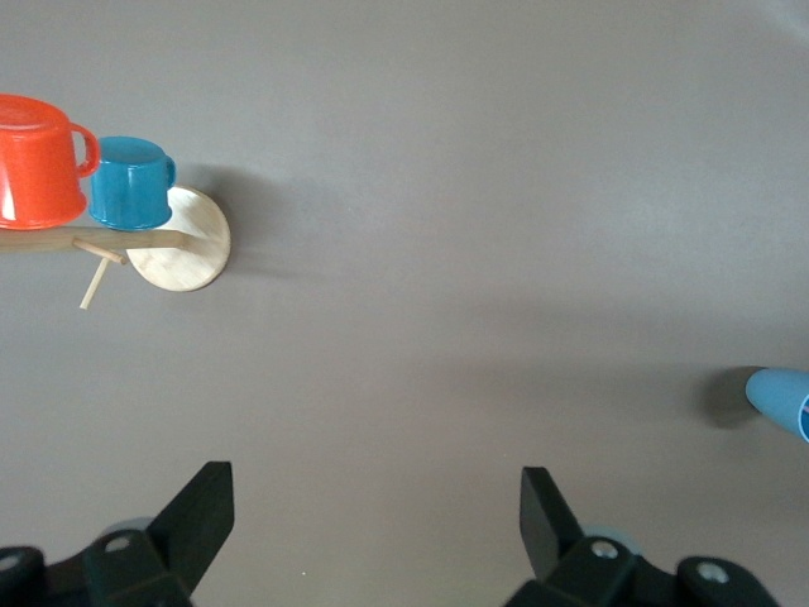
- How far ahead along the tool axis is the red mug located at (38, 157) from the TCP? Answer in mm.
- Around 175 millimetres forward.
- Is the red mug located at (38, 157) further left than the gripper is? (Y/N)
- Y
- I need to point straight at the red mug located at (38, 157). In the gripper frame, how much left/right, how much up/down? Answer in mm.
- It's 239 millimetres left and 149 millimetres up.
